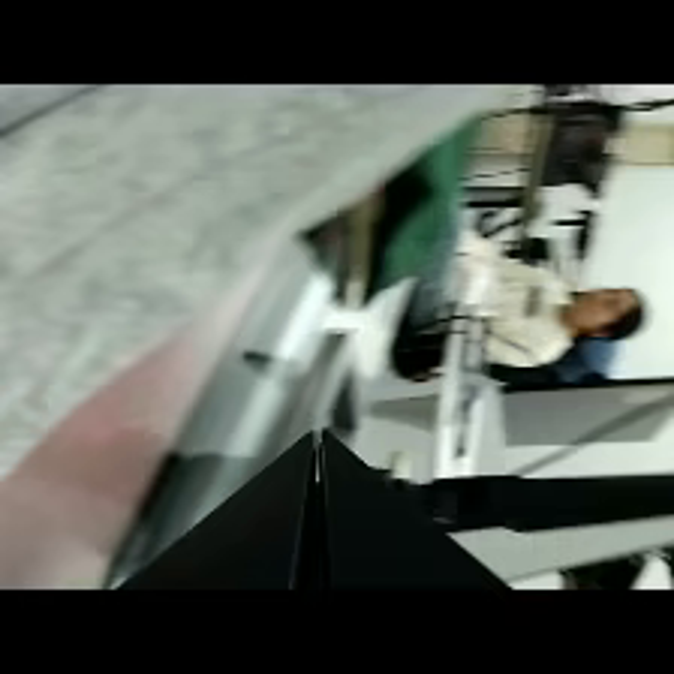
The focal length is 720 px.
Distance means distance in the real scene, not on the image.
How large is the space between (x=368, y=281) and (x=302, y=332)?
0.136 m

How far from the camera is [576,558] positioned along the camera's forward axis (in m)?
0.522

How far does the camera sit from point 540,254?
8.917 feet

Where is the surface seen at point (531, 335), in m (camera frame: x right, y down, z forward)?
(0.534, -0.032, 1.779)

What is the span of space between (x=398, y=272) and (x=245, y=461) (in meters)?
0.269

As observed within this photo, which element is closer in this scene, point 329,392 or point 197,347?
point 197,347

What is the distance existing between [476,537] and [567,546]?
6.5 centimetres

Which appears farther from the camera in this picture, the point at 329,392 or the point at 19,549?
the point at 329,392

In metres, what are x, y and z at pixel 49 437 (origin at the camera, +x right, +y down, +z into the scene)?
(-0.118, 0.040, 0.322)

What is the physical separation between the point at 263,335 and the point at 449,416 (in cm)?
102.5

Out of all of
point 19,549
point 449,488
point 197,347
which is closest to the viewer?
point 19,549

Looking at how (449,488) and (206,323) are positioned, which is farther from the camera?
(449,488)

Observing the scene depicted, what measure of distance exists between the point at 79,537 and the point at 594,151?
2.737 metres

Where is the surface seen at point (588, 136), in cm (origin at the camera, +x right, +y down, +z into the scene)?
(100.1, -77.4, 263.6)

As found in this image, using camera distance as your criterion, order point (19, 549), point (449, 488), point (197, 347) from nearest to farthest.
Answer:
1. point (19, 549)
2. point (197, 347)
3. point (449, 488)

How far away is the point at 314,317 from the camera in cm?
61.6

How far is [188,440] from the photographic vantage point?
18.03 inches

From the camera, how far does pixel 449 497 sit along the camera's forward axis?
1.911 ft

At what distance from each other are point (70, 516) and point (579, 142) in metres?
2.696

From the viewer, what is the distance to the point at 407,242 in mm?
665

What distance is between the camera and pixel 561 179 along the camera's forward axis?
111.79 inches

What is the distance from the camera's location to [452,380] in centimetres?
151.6

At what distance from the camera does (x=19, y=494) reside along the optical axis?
12.11 inches
